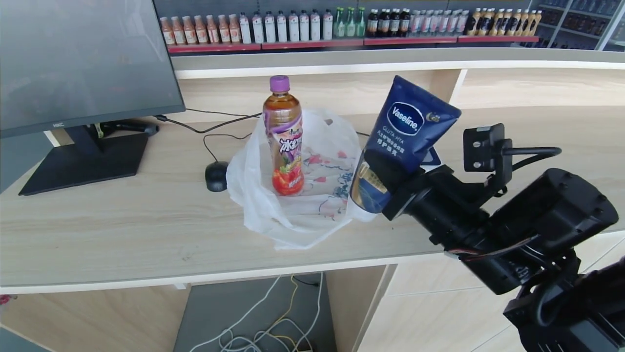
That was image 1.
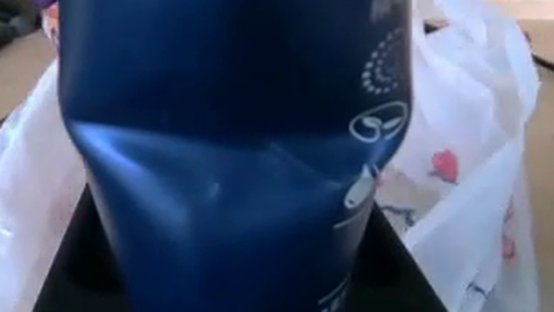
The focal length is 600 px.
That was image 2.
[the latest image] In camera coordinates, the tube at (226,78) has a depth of 0.050 m.
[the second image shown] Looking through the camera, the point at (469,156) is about 0.309 m away.
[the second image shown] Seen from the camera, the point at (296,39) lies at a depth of 0.049 m.
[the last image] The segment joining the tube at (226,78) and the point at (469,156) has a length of 0.275 m.
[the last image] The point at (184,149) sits 0.053 m from the camera.
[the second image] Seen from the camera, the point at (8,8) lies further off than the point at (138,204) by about 0.637 m.
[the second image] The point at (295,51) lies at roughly 0.050 m from the camera.
